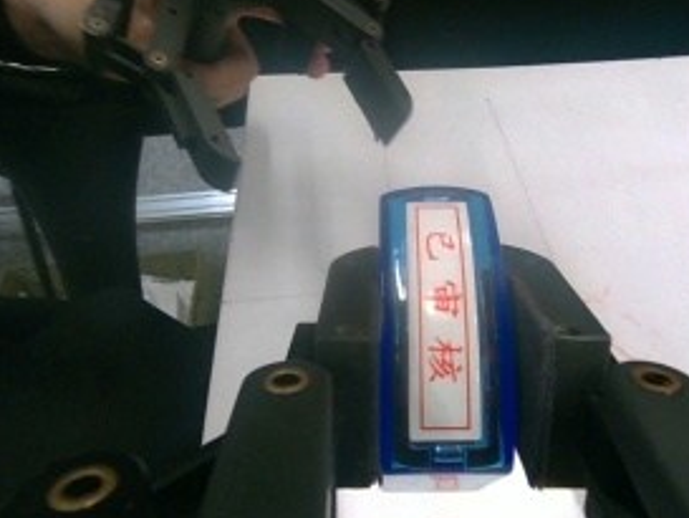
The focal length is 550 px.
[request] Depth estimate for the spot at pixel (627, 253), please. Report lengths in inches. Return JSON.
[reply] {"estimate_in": 12.8}
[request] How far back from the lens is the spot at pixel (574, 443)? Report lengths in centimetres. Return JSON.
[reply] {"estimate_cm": 7.5}
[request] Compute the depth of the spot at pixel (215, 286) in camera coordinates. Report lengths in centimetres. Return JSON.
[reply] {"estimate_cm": 120.5}
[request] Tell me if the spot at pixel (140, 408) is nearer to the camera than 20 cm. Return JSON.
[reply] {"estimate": false}
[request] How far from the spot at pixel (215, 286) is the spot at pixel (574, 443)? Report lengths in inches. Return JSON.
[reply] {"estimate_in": 46.1}
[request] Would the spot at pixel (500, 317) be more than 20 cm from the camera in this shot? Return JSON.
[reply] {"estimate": false}
